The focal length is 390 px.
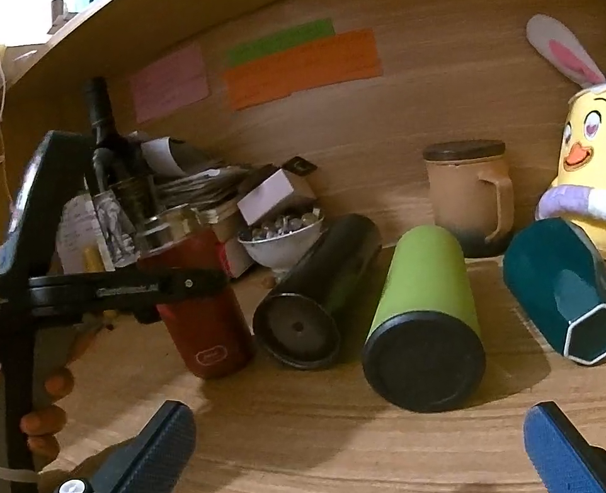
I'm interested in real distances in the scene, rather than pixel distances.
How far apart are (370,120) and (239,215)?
0.651ft

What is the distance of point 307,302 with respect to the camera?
10.09 inches

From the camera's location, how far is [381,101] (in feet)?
1.451

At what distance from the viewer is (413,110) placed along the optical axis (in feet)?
1.419

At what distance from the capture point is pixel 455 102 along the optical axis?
16.14 inches

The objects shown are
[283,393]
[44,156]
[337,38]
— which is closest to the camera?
[44,156]

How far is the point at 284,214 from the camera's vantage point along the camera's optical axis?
47.1cm

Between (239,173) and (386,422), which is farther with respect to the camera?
(239,173)

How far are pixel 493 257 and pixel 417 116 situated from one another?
0.623 feet

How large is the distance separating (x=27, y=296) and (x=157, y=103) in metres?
0.487

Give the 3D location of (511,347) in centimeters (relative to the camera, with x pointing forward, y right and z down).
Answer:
(22.7, 13.8, 6.6)

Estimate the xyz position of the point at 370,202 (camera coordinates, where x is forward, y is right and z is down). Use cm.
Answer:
(49.2, 8.4, -5.7)

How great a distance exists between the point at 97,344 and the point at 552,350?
1.514 feet

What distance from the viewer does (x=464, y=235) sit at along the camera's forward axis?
1.209ft

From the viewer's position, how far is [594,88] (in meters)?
0.268

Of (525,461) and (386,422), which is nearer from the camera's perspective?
(525,461)

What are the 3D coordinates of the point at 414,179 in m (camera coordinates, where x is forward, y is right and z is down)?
(0.460, 0.134, -0.084)

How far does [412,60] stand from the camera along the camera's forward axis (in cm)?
41.0

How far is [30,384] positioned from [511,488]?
9.73 inches

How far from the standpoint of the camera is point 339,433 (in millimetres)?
200

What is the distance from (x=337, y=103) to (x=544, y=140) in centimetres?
25.3

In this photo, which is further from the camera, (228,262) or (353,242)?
(228,262)

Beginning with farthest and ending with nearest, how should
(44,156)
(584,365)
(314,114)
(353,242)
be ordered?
(314,114), (353,242), (584,365), (44,156)
